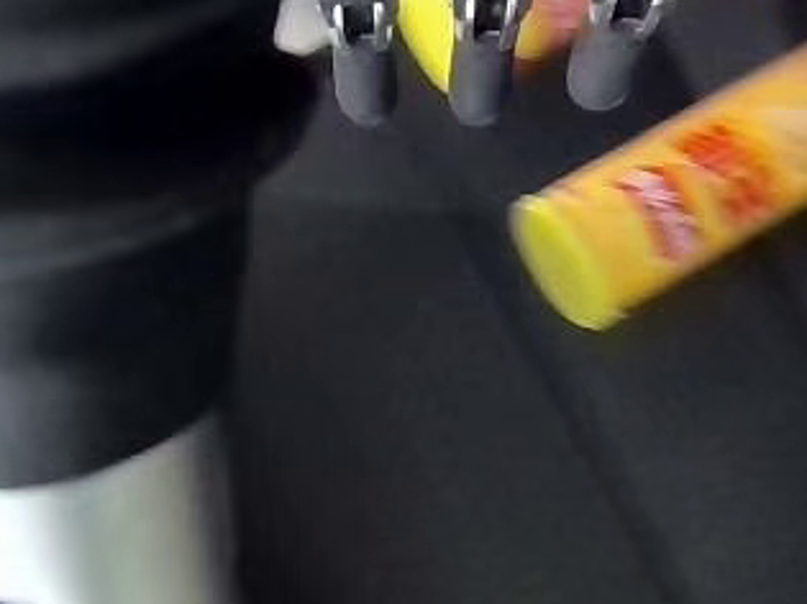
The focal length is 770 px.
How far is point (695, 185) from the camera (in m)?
0.298
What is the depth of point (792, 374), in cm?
49.9
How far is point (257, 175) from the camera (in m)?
0.066
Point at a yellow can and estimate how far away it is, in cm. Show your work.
Position in the image: (736, 159)
Edge pixels: (711, 94), (779, 220)
Apparent size = sqrt((779 - 711)^2 + (220 - 94)^2) = 143 px
Physical size ≈ 5.8 cm
Depth = focal length * physical size / apparent size = 770 * 5.8 / 143 = 31.2 cm
